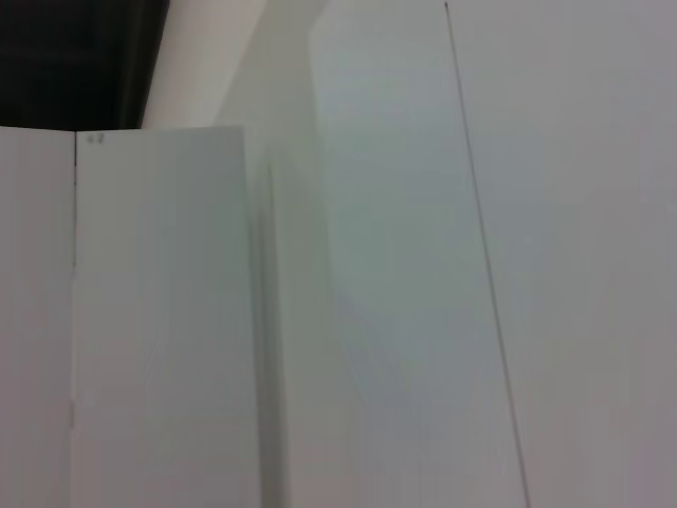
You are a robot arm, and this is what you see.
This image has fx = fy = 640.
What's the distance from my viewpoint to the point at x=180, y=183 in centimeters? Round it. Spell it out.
one hundred thirty-four centimetres
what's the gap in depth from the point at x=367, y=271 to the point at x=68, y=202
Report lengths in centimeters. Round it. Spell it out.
forty-seven centimetres
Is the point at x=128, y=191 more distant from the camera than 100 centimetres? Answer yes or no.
yes
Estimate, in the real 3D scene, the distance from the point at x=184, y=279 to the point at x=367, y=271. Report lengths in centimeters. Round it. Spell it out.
fifty-nine centimetres
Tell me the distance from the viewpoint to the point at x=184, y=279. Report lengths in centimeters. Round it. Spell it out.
one hundred thirty centimetres
